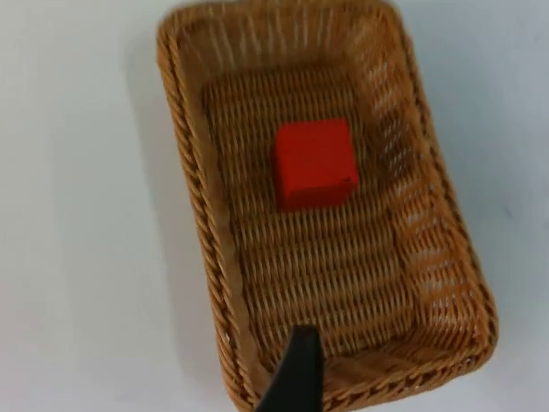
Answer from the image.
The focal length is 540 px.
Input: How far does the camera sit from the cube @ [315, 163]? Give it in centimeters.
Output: 37.2 centimeters.
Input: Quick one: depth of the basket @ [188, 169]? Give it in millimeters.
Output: 359 millimeters.
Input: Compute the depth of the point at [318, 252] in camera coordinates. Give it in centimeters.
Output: 40.9 centimeters.
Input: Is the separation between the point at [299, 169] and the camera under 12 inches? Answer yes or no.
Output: No.
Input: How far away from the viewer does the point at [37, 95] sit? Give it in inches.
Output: 16.9 inches.
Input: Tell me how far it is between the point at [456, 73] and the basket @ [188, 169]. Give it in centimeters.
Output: 28.1 centimeters.
